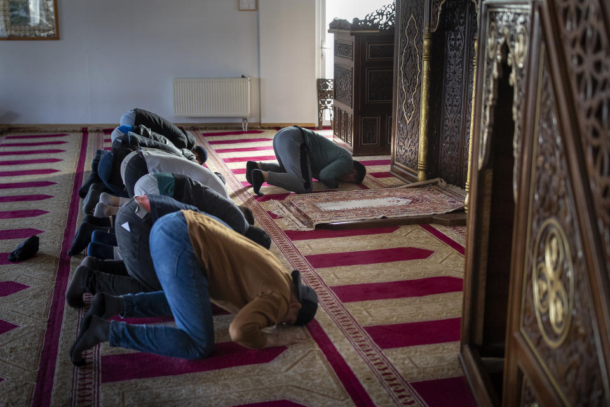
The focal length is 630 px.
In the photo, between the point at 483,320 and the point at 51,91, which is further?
the point at 51,91

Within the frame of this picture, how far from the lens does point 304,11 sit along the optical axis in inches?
343

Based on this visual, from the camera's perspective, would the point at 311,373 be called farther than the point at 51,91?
No

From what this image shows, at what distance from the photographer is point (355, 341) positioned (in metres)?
2.94

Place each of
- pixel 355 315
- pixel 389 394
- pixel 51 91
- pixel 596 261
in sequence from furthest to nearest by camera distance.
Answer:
pixel 51 91, pixel 355 315, pixel 389 394, pixel 596 261

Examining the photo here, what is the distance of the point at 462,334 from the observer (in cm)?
272

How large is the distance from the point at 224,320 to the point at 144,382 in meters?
0.65

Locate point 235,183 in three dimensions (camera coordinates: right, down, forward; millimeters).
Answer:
(-665, -191, 5984)

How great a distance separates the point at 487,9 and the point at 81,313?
7.91 feet

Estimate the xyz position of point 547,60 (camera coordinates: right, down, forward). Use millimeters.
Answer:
(643, -380, 1662)

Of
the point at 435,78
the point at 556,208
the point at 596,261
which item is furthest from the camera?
the point at 435,78

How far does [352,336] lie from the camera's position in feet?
9.75

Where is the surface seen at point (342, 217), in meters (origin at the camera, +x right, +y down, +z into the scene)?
(0.28, 0.11, 4.71)

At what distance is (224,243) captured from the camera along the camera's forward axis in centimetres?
263

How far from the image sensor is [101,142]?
26.1 ft

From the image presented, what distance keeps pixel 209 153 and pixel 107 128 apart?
2.31 m

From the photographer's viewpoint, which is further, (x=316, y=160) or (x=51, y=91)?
(x=51, y=91)

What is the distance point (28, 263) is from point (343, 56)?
4406 mm

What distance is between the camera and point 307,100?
9.04 meters

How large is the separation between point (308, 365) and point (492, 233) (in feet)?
3.14

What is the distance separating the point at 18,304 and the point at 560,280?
2791 millimetres

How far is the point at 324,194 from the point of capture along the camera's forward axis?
17.6 feet

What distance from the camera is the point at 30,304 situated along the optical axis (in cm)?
332
